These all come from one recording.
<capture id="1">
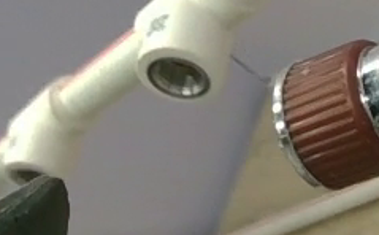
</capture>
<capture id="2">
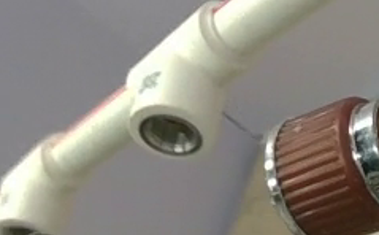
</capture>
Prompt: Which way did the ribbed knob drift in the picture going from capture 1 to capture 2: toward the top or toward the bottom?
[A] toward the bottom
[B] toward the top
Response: A

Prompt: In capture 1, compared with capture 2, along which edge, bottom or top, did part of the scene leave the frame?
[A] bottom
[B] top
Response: B

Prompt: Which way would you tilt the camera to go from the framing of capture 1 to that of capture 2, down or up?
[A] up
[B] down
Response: A

